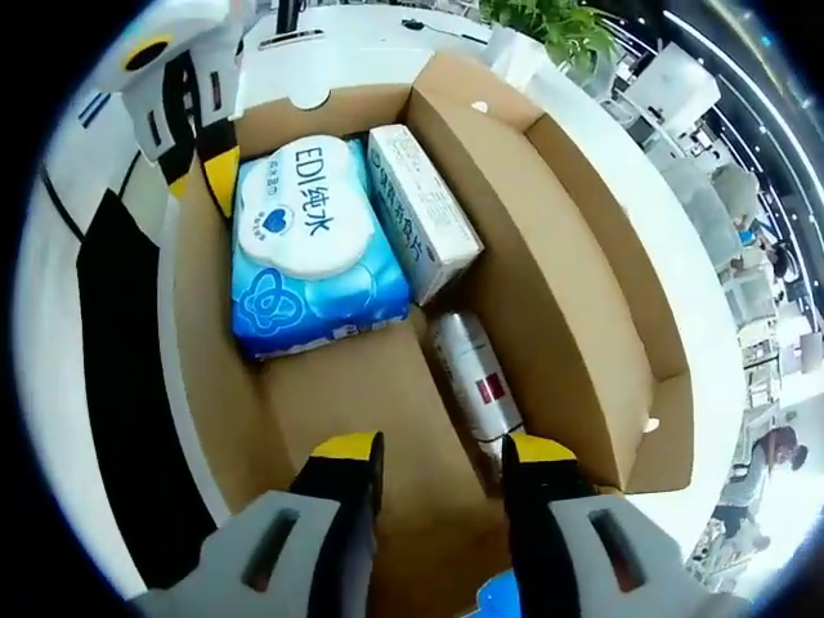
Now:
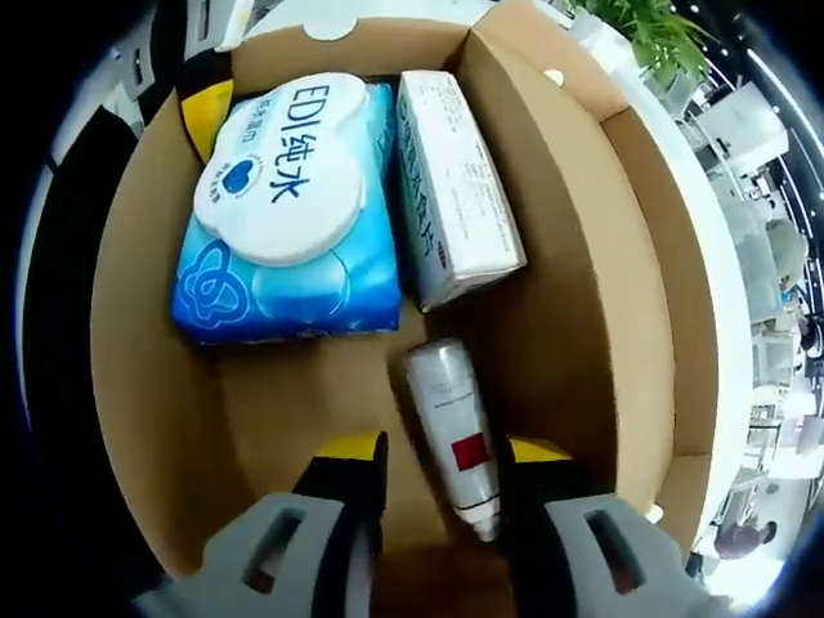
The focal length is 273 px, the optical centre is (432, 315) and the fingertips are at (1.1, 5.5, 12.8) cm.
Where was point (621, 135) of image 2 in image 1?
[542, 138]
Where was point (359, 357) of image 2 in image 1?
[380, 345]
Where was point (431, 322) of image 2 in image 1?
[428, 313]
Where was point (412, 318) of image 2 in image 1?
[414, 308]
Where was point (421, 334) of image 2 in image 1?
[423, 319]
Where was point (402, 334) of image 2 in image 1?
[409, 321]
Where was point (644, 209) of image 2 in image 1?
[570, 193]
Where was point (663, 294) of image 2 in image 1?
[603, 256]
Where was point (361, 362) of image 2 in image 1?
[382, 349]
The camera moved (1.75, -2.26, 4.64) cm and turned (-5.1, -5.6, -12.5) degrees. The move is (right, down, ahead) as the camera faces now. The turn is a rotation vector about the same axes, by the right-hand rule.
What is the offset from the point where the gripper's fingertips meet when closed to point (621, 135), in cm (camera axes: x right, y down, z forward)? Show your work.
Match in image 1: (542, 138)
Lens distortion: too large to triangulate
Depth by eye ~ 15.1 cm
Right of the camera ~ 16.1 cm
Down from the camera ~ -15.4 cm
Offset = (right, down, depth) - fingertips = (16.1, -15.4, 15.1) - (1.1, 5.5, 12.8) = (15.0, -20.9, 2.3) cm
Would closing now pinch that exact spot? no
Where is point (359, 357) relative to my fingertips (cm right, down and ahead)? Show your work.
Match in image 1: (380, 345)
Lens distortion: small
Corrected for the turn = (380, 345) rotated by (5.1, 5.6, 12.5) degrees = (405, 312)
Disparity in x = 405 - 359 = 46 px
Pixels from centre = 405 - 432 = -27 px
Depth = (focal length * move right - pixels from centre * move ahead) / disparity = (273 * 1.75 - (-27) * 4.64) / 46 = (477.75 - (-125.28)) / 46 = 603.03 / 46 = 13.1 cm
Right of the camera = (x - centre x) * depth / focal length = (359 - 432) * 13.1 / 273 = -3.5 cm
Down from the camera = (y - centre y) * depth / focal length = (357 - 315) * 13.1 / 273 = 2.0 cm
Offset = (right, down, depth) - fingertips = (-3.5, 2.0, 13.1) - (1.1, 5.5, 12.8) = (-4.6, -3.5, 0.3) cm
Would closing now pinch that exact spot? no
